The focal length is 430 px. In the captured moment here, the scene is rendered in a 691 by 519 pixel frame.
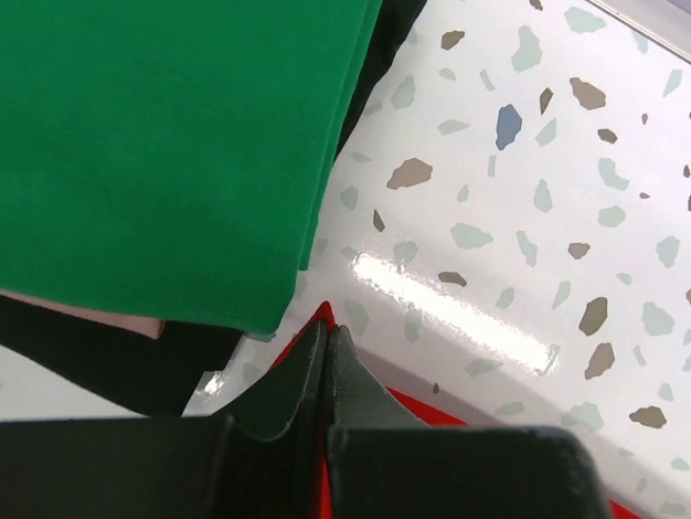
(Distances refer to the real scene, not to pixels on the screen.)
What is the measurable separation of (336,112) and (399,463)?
0.381 ft

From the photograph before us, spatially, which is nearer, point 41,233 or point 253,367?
point 41,233

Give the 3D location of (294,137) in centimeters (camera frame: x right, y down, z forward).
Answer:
(-1.4, -3.3, 11.8)

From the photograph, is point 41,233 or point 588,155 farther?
point 588,155

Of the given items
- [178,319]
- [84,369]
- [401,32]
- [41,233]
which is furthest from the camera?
[401,32]

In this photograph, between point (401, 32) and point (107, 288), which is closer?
point (107, 288)

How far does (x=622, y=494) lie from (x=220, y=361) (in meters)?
0.212

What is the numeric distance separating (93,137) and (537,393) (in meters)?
0.213

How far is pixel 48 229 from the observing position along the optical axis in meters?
0.106

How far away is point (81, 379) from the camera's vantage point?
0.549 feet

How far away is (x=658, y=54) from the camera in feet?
0.687

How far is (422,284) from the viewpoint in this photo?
0.207m

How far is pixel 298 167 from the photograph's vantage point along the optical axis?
0.389ft

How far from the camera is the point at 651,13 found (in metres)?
0.210

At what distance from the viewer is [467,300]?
8.19 inches

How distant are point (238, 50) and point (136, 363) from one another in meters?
0.122

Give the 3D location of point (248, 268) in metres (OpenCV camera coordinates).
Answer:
(-0.026, 0.003, 0.117)

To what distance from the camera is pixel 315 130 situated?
11.9 centimetres

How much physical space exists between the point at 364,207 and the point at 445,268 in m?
0.049

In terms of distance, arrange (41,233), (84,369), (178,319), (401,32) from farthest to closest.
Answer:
(401,32) → (84,369) → (178,319) → (41,233)

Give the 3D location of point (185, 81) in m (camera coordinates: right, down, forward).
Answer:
(-0.041, -0.046, 0.111)

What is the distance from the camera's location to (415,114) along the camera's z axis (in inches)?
8.05

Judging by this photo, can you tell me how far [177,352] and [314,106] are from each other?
11.0 cm
